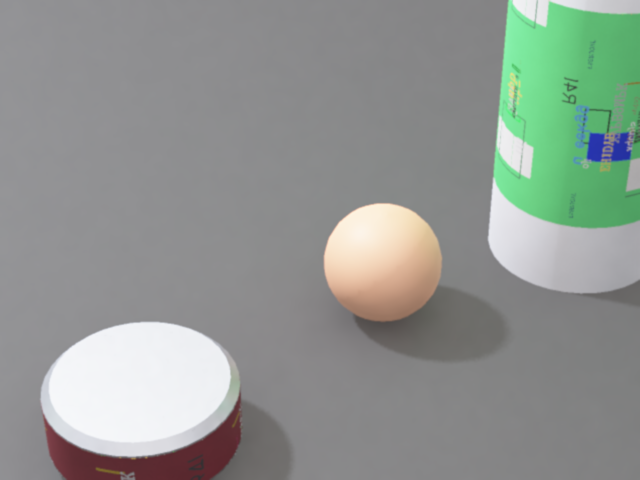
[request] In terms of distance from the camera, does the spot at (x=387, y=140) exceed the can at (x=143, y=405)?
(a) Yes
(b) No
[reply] a
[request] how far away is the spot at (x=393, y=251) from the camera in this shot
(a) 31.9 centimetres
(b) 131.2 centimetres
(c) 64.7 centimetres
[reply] c
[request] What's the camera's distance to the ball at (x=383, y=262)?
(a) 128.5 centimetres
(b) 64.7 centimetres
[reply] b
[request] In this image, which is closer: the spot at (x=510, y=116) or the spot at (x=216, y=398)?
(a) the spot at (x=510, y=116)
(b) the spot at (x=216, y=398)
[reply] b
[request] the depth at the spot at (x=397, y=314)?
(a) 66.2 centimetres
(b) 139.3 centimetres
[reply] a
